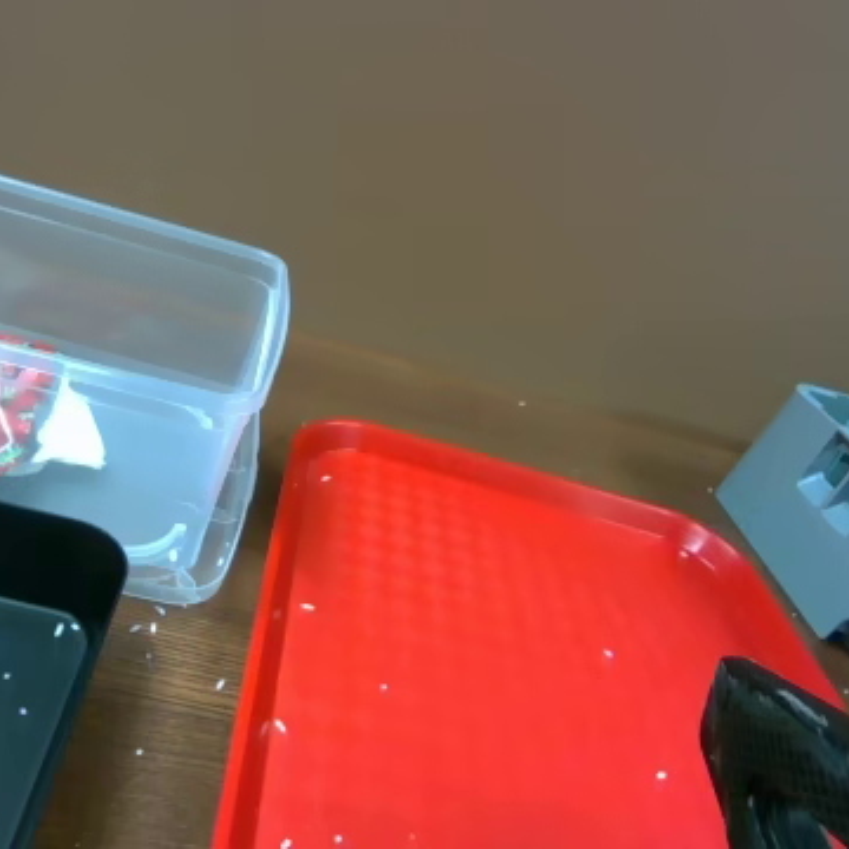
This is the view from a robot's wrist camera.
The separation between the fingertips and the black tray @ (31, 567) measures 9.4 inches.
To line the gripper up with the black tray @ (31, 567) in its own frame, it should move 4.7 inches to the left and 4.3 inches down.
